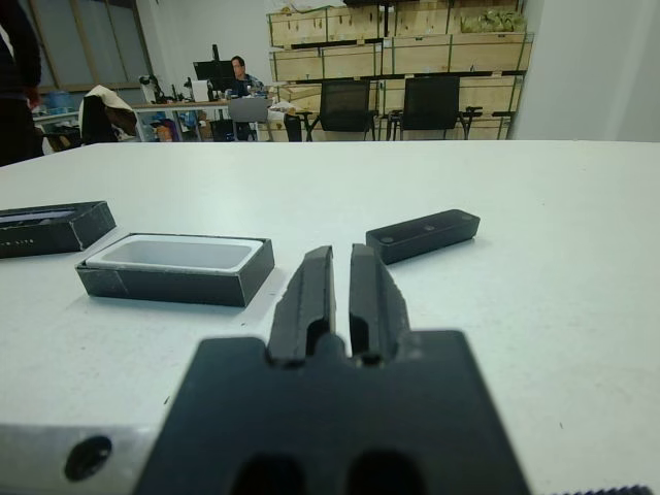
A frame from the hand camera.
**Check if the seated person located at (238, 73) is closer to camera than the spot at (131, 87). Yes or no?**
yes

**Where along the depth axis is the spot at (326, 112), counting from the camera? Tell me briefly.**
Around 2.75 m.

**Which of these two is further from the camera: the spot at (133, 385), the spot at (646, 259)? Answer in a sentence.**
The spot at (646, 259) is further away.

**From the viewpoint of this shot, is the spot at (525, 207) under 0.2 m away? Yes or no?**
no

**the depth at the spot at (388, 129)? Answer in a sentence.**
It's roughly 2.70 m from the lens.

